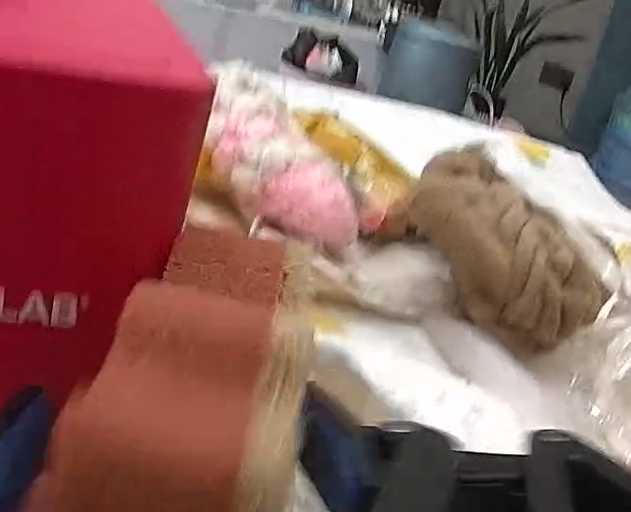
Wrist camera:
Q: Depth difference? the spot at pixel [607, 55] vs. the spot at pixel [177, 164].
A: 90.6 in
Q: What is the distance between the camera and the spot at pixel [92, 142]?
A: 5.4 in
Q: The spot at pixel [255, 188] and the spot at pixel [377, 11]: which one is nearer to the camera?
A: the spot at pixel [255, 188]
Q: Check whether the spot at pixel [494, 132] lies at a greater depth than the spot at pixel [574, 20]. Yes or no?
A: no
